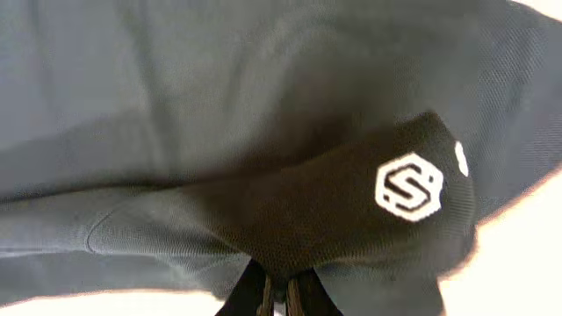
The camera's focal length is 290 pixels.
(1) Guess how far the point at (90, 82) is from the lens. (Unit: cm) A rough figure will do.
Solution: 20 centimetres
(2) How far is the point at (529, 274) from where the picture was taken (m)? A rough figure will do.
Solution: 0.17 metres
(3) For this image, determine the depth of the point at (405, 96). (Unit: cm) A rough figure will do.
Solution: 16 centimetres
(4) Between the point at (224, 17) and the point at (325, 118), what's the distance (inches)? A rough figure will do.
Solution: 3 inches
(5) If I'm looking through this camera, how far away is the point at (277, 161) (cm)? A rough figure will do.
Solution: 17 centimetres
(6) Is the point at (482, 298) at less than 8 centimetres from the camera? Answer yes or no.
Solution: no
